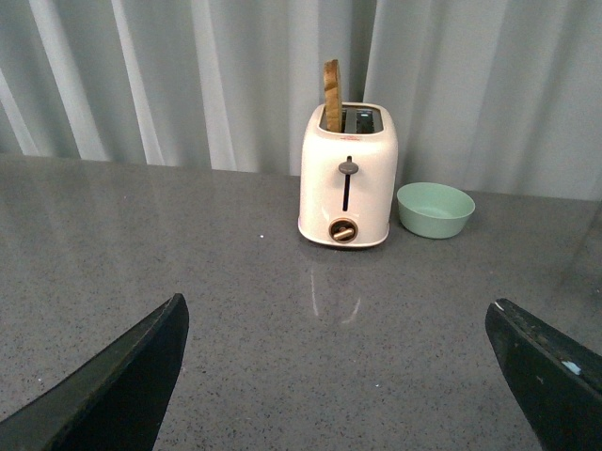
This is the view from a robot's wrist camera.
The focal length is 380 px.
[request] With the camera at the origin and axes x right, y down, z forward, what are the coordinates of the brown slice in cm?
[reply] [4.2, -22.2, 50.5]
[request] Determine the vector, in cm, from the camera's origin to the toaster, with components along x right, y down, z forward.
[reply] [5.7, -7.7, 45.2]
